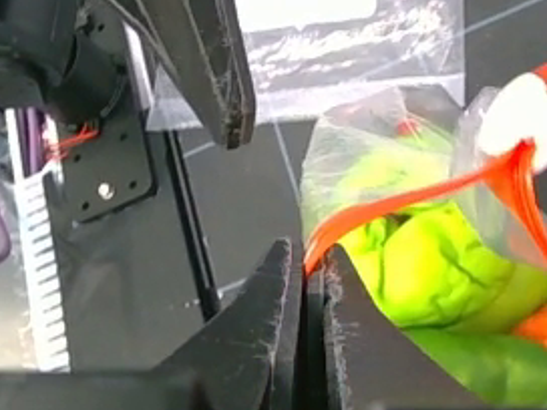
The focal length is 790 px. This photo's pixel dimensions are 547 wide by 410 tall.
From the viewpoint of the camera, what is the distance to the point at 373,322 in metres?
0.10

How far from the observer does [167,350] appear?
1.725ft

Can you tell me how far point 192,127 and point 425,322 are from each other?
0.34 meters

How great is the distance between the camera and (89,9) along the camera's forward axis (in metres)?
0.61

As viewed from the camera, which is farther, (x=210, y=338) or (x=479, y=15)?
(x=479, y=15)

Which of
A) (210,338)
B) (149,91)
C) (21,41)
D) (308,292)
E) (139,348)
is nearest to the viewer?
(210,338)

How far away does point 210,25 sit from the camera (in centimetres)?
12.3

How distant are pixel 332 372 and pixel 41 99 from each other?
18.32 inches

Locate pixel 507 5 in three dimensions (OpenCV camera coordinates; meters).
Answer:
(0.154, -0.131, 0.502)

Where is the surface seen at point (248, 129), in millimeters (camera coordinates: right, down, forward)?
(-4, -13, 132)

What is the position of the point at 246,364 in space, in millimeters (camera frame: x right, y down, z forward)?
(-3, 17, 87)

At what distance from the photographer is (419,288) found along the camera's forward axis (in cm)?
25.4

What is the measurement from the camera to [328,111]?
53.0 centimetres

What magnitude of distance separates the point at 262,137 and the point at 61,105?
5.53 inches

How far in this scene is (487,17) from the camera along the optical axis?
1.657 feet

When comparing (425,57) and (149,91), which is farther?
(149,91)

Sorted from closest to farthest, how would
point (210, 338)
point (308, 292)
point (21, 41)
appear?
point (210, 338) < point (308, 292) < point (21, 41)

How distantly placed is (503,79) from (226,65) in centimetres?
40.0

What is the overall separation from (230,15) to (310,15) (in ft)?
1.47

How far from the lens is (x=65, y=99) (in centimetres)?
54.6

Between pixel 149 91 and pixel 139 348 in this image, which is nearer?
pixel 139 348

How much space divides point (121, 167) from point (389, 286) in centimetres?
35.0

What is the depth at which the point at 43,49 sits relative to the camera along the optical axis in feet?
1.60
